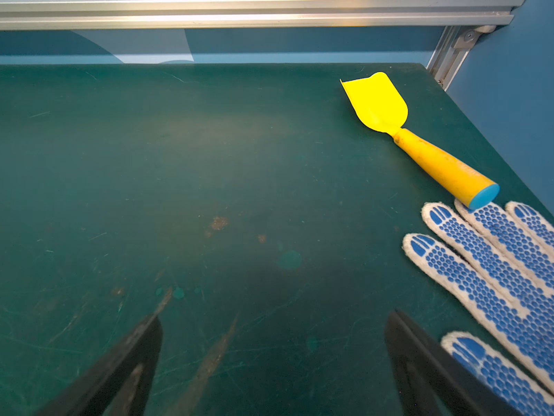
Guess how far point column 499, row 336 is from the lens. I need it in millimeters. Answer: 167 millimeters
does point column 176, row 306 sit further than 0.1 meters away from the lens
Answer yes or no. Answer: yes
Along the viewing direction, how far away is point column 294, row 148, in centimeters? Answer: 27.1 centimeters
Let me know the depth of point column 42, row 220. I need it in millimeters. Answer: 199 millimeters
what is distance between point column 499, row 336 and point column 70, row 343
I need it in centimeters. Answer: 28.6 centimeters
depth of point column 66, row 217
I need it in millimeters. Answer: 202 millimeters
